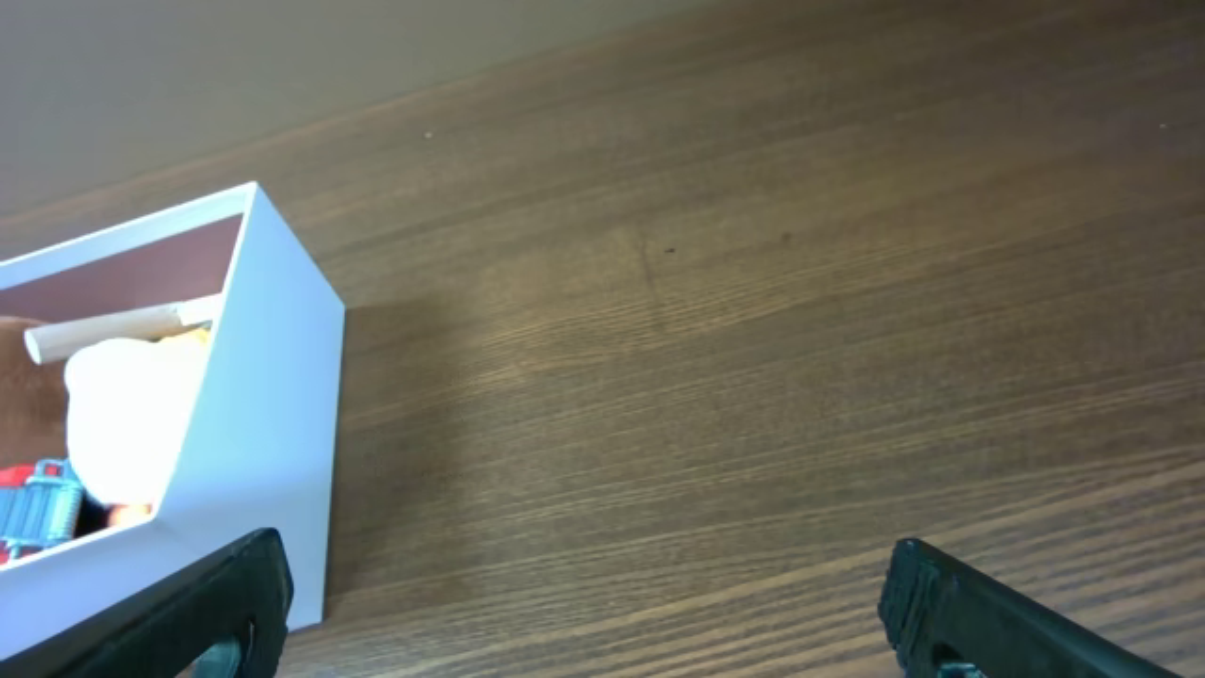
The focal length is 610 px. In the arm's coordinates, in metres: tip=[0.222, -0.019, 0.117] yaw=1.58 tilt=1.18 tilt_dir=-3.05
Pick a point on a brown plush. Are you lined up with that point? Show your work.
Brown plush: pixel (31, 383)
Going straight down, the gripper lands: below the picture
Gap right in the picture ≈ -0.270 m
Gap up in the picture ≈ 0.125 m
Picture right, in the arm's axes = (cos(yaw), sin(yaw)) = (cos(1.58), sin(1.58)) = (-0.009, 1.000)
Picture up, in the arm's axes = (-sin(yaw), cos(yaw)) = (-1.000, -0.009)
Move = gap right * picture right + gap up * picture up = -0.270 * (-0.009, 1.000) + 0.125 * (-1.000, -0.009) = (-0.123, -0.271) m
New position = tip + move = (0.222, -0.019) + (-0.123, -0.271) = (0.099, -0.290) m
Distance to move = sqrt((-0.123)^2 + (-0.271)^2) = 0.298 m
Lined up (within 0.02 m)? 0.298 >= 0.02, so no
